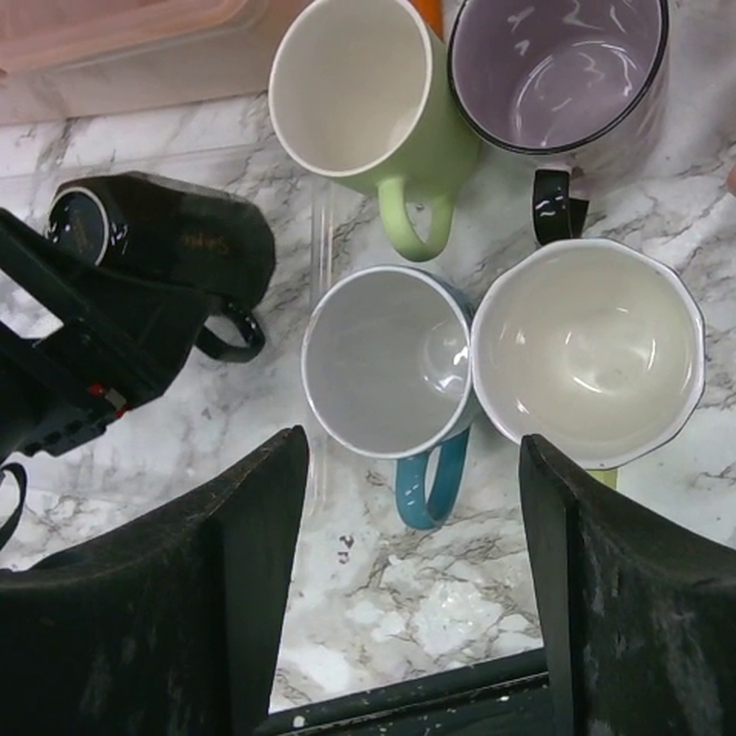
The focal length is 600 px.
Compared with the jaws, the blue mug at (x=387, y=344) is further to the left in the image.
To reach the black handle at (x=557, y=213), the blue handle at (x=420, y=512) would have to move horizontally in the image, toward the right.
The answer for where the blue mug at (x=387, y=344) is vertically in the image relative to the black handle at (x=557, y=213) is down.
The way the black handle at (x=557, y=213) must go, vertically in the frame, to land at the blue handle at (x=420, y=512) is down.
